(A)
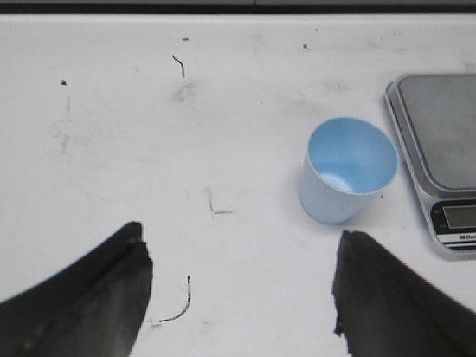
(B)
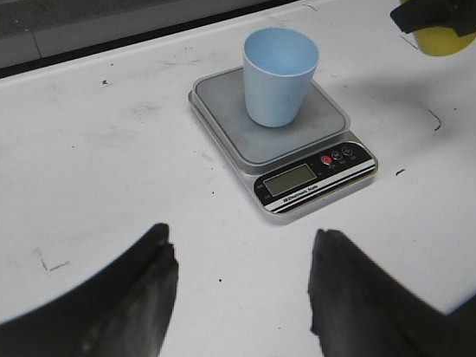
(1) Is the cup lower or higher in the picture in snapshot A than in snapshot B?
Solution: lower
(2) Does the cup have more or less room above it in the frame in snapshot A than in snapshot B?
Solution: more
